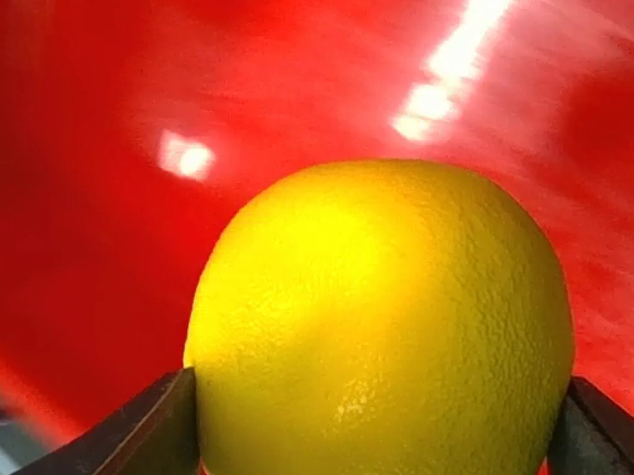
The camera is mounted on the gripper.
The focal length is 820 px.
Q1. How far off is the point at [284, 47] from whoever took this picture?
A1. The point at [284, 47] has a depth from the camera of 274 mm.

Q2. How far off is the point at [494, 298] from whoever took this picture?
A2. The point at [494, 298] has a depth from the camera of 123 mm.

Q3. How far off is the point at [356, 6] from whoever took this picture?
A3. The point at [356, 6] has a depth from the camera of 255 mm.

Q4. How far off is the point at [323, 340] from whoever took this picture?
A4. The point at [323, 340] has a depth from the camera of 122 mm.

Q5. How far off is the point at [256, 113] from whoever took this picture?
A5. The point at [256, 113] has a depth from the camera of 287 mm.

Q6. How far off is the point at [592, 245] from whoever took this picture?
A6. The point at [592, 245] has a depth from the camera of 239 mm.

